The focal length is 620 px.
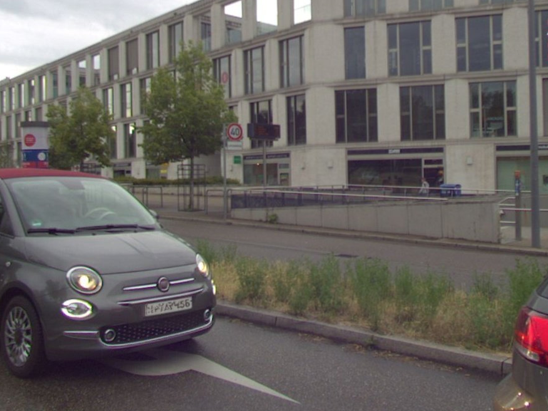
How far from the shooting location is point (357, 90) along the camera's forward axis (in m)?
39.4

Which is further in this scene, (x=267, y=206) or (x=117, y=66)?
(x=117, y=66)

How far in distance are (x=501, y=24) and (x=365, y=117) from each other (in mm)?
9816

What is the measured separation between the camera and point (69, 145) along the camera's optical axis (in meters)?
29.2

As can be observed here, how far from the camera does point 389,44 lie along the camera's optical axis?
38.8 metres

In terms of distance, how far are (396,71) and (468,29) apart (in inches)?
196

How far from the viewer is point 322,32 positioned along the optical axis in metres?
39.9

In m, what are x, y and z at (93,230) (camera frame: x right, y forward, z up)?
(-1.46, 5.14, -0.19)

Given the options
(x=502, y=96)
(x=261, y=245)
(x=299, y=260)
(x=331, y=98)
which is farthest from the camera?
(x=331, y=98)

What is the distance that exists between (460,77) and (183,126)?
20401 millimetres

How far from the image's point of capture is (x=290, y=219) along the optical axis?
19410mm

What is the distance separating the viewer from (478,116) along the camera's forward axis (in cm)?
4288

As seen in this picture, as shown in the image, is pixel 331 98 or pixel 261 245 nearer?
pixel 261 245

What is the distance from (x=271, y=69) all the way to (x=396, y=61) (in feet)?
30.4

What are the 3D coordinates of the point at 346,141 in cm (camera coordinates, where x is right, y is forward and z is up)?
(471, 4005, 403)

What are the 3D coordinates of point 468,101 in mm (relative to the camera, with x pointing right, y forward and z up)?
(11875, 37315, 6131)

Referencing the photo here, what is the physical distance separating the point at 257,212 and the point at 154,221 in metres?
14.7

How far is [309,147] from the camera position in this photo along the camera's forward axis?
40886 mm

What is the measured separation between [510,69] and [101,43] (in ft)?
147

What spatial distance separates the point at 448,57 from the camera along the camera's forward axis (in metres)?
37.4

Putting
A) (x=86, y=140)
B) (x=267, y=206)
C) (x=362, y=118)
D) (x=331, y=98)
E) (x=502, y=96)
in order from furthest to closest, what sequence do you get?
(x=362, y=118), (x=331, y=98), (x=502, y=96), (x=86, y=140), (x=267, y=206)

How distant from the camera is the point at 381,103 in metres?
38.9

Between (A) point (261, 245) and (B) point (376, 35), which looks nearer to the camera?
(A) point (261, 245)
